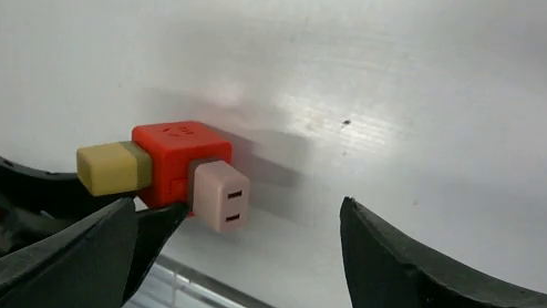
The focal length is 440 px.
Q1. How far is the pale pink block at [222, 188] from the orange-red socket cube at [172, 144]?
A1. 5.4 cm

